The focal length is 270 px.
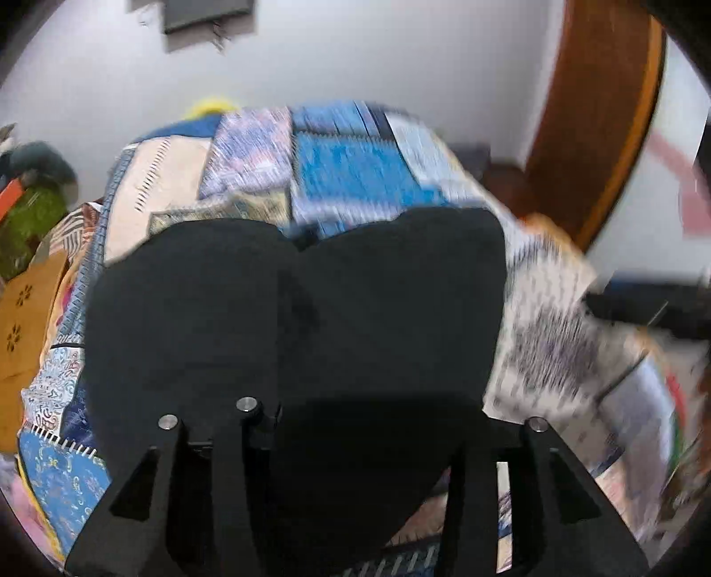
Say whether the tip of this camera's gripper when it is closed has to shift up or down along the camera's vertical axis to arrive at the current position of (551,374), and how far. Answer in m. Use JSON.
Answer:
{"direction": "down", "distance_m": 0.041}

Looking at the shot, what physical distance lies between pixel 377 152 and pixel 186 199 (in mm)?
362

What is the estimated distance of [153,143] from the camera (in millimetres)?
375

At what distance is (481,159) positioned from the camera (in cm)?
128.9

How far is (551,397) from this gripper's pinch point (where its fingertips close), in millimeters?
171

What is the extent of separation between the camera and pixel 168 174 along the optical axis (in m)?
0.366

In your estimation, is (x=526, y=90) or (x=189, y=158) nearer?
(x=189, y=158)

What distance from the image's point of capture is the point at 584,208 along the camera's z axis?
4.118ft

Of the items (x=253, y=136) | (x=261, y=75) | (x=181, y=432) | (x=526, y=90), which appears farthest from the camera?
(x=526, y=90)

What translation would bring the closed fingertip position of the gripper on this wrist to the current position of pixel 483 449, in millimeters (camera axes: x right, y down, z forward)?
(35, 10, -71)

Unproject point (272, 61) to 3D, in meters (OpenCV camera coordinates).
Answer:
(-0.368, -0.993, 0.851)

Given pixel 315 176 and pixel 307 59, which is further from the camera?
pixel 307 59

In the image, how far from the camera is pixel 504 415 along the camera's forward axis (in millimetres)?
168

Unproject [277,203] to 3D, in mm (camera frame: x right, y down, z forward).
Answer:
(-93, -99, 306)

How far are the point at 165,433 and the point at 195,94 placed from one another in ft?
4.441

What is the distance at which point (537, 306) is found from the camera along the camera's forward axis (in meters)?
0.241

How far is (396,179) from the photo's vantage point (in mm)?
459

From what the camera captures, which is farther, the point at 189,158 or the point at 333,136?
the point at 333,136

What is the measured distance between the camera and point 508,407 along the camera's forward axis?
0.172 meters

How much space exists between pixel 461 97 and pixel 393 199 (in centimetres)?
139.7

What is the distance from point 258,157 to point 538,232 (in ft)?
1.556

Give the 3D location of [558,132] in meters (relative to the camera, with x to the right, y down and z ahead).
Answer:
(1.385, -1.048, 1.246)

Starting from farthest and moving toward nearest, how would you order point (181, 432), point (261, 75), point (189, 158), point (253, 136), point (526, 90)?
1. point (526, 90)
2. point (261, 75)
3. point (253, 136)
4. point (189, 158)
5. point (181, 432)

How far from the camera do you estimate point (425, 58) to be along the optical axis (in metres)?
1.011

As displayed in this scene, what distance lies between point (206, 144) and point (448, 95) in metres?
1.401

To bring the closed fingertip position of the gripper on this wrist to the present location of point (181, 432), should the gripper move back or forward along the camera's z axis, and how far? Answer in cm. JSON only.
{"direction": "back", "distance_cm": 6.8}

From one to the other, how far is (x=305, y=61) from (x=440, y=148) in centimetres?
88.6
